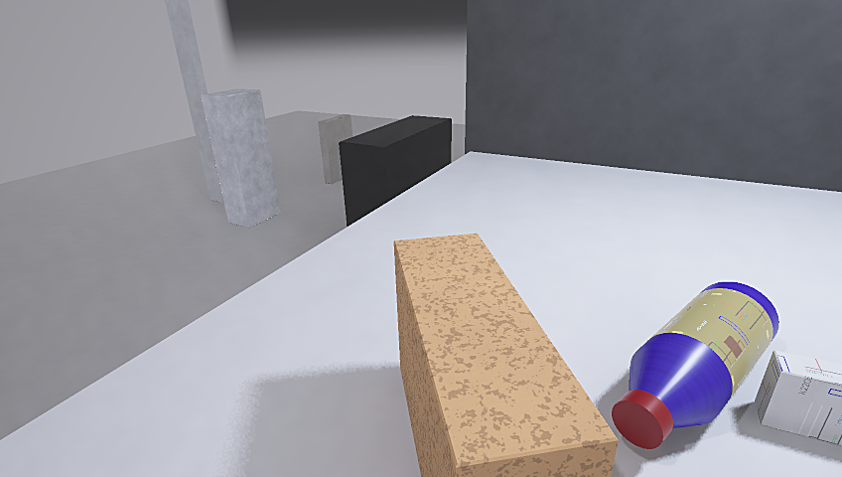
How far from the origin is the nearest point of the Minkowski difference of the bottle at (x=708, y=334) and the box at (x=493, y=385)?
5.9 cm
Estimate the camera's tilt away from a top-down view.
65°
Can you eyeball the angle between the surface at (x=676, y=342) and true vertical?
78°
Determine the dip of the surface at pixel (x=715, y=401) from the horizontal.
78°
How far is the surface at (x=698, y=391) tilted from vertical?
35°
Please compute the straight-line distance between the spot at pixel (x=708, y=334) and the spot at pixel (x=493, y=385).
19.2 cm
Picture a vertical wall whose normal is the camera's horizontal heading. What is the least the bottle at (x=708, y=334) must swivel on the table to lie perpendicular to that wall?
49°
